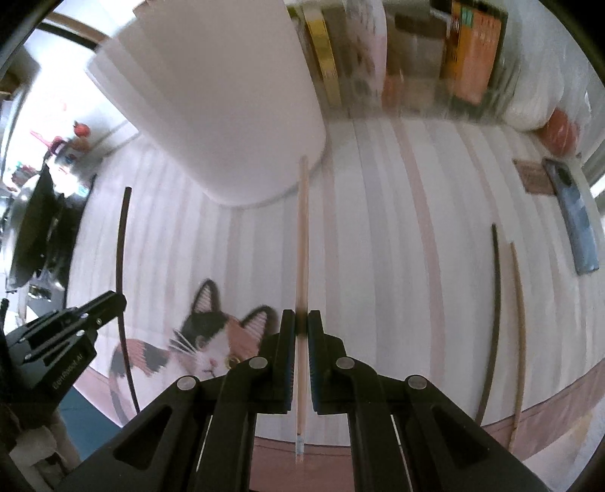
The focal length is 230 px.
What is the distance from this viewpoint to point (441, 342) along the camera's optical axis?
14.6 cm

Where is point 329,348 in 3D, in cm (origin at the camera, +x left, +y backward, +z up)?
(-1.0, -8.3, -3.5)

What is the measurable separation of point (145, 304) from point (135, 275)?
46mm

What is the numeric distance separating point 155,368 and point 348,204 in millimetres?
257

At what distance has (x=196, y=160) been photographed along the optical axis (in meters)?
0.162

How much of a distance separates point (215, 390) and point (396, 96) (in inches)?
11.71

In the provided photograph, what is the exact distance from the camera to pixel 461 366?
0.444 ft

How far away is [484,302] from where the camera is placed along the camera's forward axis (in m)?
0.145

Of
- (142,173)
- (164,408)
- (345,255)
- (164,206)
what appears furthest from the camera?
(142,173)

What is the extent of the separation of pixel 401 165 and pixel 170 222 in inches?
10.31

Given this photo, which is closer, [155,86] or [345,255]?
[155,86]

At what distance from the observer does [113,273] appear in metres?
0.254

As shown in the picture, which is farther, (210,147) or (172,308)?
(172,308)

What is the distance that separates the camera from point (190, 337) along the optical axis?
19.5 cm

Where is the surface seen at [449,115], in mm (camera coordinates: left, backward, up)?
(-176, -204, 171)

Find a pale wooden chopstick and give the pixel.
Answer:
(303,235)

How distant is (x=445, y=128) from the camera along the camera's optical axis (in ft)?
0.656

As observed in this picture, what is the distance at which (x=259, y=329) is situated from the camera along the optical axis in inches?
7.20
